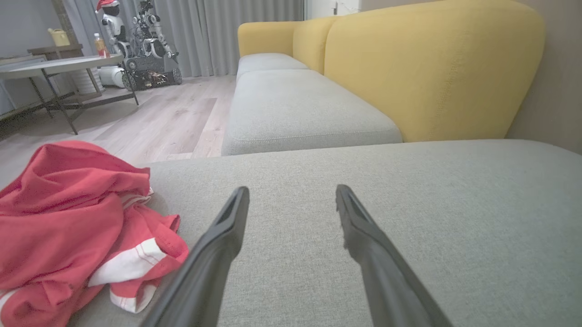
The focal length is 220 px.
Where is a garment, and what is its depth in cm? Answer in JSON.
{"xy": [67, 218], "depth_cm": 18.9}
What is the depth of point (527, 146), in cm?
50.2
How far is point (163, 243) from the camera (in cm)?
23.7
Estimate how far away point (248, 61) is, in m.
2.00
